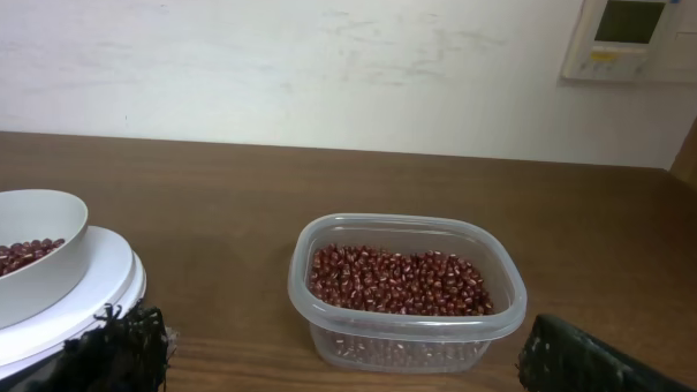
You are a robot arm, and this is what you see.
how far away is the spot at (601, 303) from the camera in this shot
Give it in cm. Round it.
35 cm
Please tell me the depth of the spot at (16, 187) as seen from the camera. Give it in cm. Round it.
46 cm
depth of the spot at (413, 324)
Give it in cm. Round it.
22 cm
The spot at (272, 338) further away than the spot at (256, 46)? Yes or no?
no
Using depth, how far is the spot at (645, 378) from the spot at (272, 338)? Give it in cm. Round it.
27 cm
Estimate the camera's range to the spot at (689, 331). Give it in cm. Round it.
32 cm
